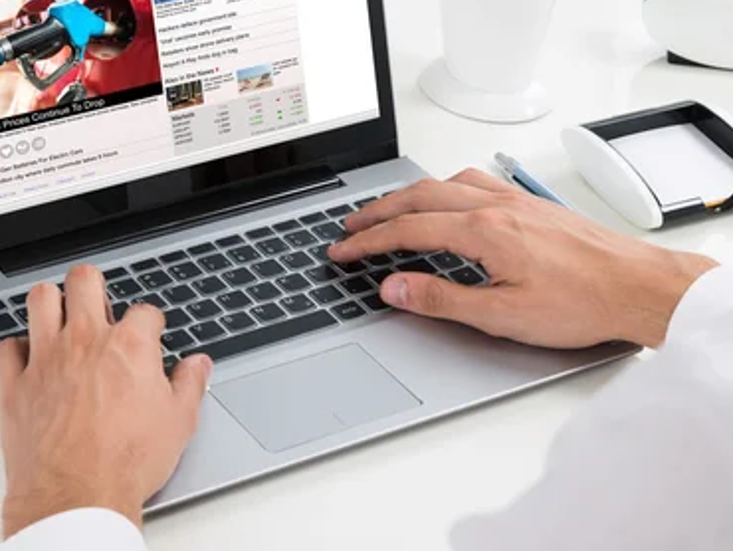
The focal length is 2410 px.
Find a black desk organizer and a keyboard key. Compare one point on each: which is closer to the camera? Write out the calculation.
Black desk organizer: pixel (714, 135), depth ~ 134.2 cm
Keyboard key: pixel (266, 335), depth ~ 119.1 cm
Depths: 119.1 < 134.2
Closer to the camera: keyboard key
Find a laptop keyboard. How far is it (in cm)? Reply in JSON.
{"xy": [248, 288], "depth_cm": 122.2}
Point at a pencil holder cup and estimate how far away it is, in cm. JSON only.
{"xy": [492, 30], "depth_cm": 136.8}
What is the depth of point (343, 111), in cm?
130.9
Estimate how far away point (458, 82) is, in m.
1.407
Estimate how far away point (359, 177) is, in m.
1.315
